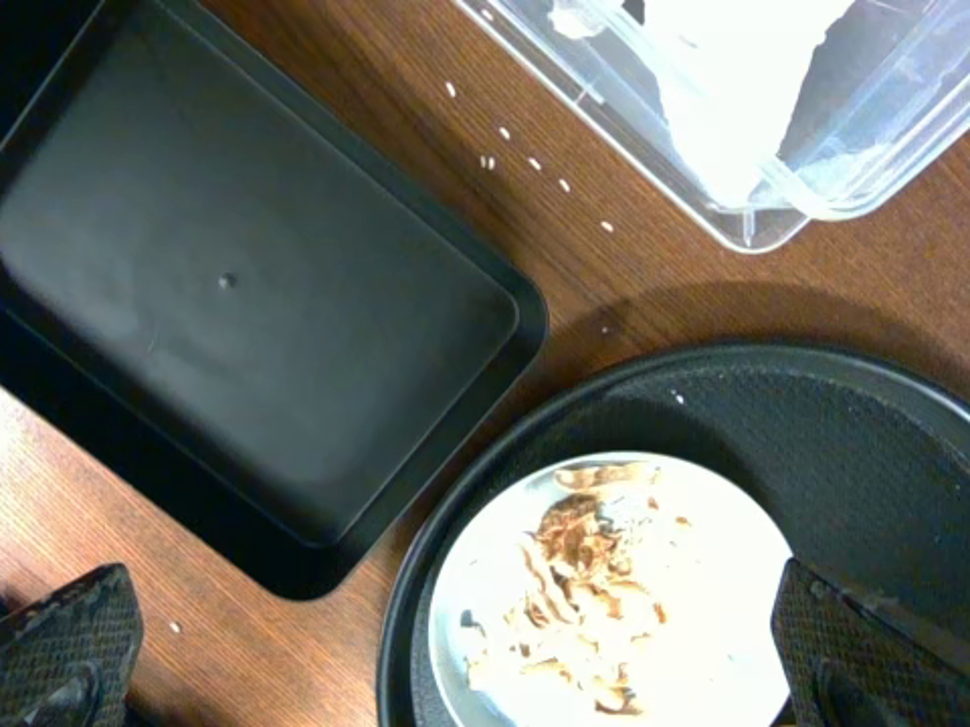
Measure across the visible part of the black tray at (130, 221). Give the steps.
Actual size ~ 19.5 cm
Edges: (68, 433), (320, 105)
Apparent size = sqrt((320 - 68)**2 + (433 - 105)**2) = 414 px
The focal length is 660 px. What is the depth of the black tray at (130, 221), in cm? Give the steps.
Depth = focal length * actual size / apparent size = 660 * 19.5 / 414 = 31.1 cm
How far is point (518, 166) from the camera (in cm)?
31.8
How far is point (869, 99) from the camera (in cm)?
30.9
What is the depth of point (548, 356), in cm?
33.0
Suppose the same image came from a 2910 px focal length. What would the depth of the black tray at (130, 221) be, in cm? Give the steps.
Depth = focal length * actual size / apparent size = 2910 * 19.5 / 414 = 137.1 cm
